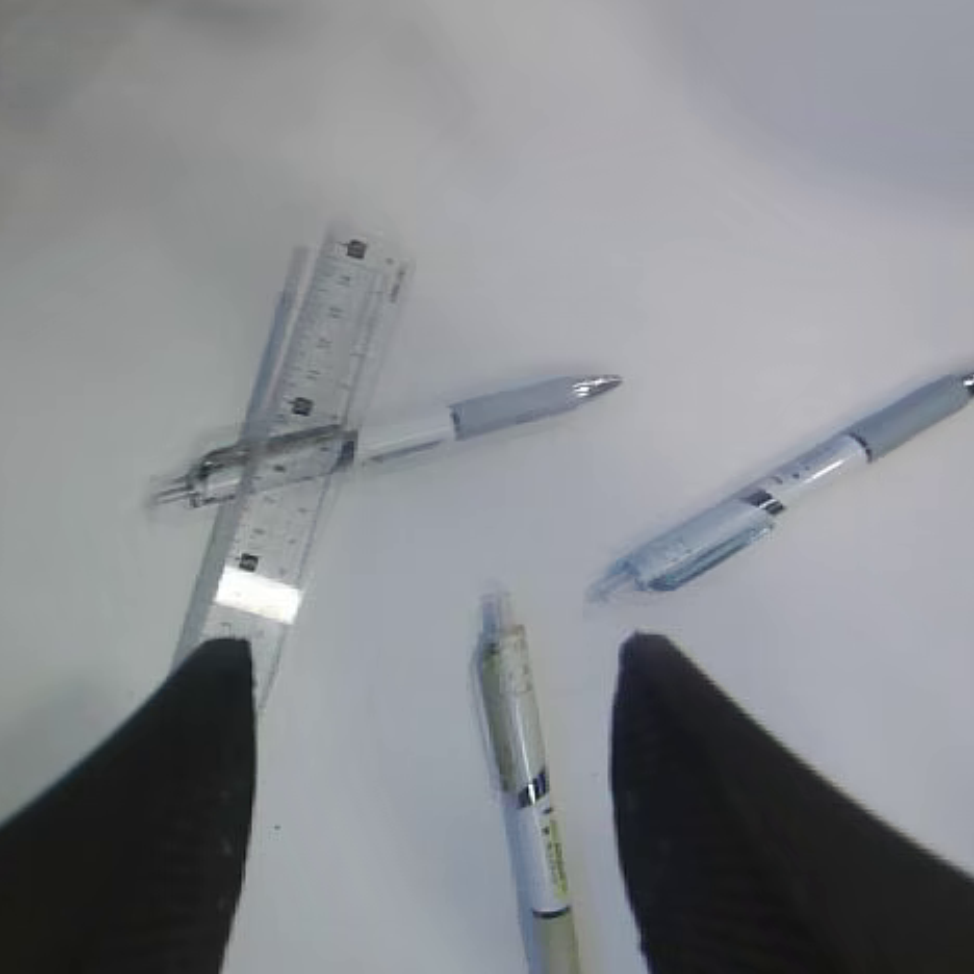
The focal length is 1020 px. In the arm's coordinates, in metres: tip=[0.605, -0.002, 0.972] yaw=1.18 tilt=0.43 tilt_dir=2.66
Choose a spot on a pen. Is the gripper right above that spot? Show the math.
Pen: pixel (691, 548)
Going straight down, the gripper lands at: (398, 579)
Gap right in the picture ≈ 0.092 m
Gap up in the picture ≈ 0.011 m
Picture right, in the arm's axes = (cos(yaw), sin(yaw)) = (cos(1.18), sin(1.18)) = (0.381, 0.925)
Picture up, in the arm's axes = (-sin(yaw), cos(yaw)) = (-0.925, 0.381)
Move = gap right · picture right + gap up · picture up = 0.092 · (0.381, 0.925) + 0.011 · (-0.925, 0.381) = (0.025, 0.089) m
New position = tip + move = (0.605, -0.002) + (0.025, 0.089) = (0.630, 0.087) m
Distance to move = √(0.025² + 0.089²) = 0.092 m
Lined up (within 0.02 m)? 0.092 ≥ 0.02, so no
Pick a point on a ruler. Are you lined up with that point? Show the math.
Ruler: pixel (340, 302)
Going straight down, the gripper lands at: (398, 579)
Gap right in the picture ≈ -0.020 m
Gap up in the picture ≈ 0.087 m
Picture right, in the arm's axes = (cos(yaw), sin(yaw)) = (cos(1.18), sin(1.18)) = (0.381, 0.925)
Picture up, in the arm's axes = (-sin(yaw), cos(yaw)) = (-0.925, 0.381)
Move = gap right · picture right + gap up · picture up = -0.020 · (0.381, 0.925) + 0.087 · (-0.925, 0.381) = (-0.088, 0.015) m
New position = tip + move = (0.605, -0.002) + (-0.088, 0.015) = (0.517, 0.013) m
Distance to move = √((-0.088)² + 0.015²) = 0.089 m
Lined up (within 0.02 m)? 0.089 ≥ 0.02, so no
